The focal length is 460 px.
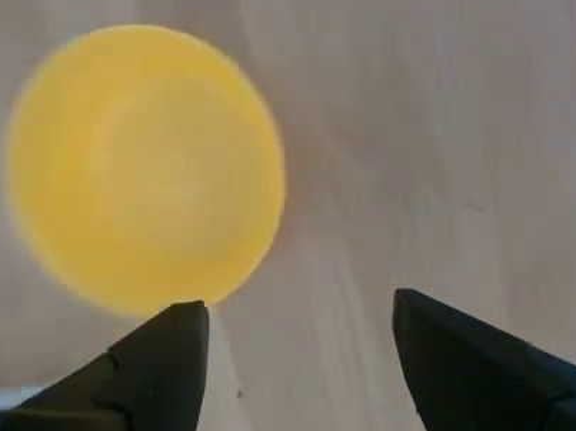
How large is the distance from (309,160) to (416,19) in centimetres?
7.9

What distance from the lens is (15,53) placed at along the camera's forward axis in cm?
23.1

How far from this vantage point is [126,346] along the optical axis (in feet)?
0.248

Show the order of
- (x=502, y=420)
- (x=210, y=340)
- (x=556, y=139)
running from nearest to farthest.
(x=502, y=420) → (x=556, y=139) → (x=210, y=340)

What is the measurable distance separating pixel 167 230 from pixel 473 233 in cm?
15.1

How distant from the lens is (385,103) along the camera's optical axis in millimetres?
221

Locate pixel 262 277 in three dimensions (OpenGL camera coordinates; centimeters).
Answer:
(-1.4, -3.2, -24.1)

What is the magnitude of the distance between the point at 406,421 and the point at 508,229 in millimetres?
113

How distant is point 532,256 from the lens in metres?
0.227

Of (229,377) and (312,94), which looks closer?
(312,94)

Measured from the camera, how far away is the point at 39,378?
0.865 feet

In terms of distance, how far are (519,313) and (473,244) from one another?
41 mm

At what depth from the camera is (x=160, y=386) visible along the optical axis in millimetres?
69

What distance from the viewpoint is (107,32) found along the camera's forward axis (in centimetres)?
21.0

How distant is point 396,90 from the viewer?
219 millimetres

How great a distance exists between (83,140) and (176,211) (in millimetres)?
59

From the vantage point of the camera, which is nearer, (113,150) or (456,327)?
(456,327)

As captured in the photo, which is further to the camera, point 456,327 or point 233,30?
point 233,30

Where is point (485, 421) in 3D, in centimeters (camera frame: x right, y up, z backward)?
(3.0, -3.2, -7.2)

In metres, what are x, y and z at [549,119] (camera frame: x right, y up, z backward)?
(0.117, 0.043, -0.216)

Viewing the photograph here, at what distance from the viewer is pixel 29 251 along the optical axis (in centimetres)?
25.0

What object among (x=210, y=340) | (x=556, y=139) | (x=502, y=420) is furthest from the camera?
(x=210, y=340)

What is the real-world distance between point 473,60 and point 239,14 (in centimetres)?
10.9
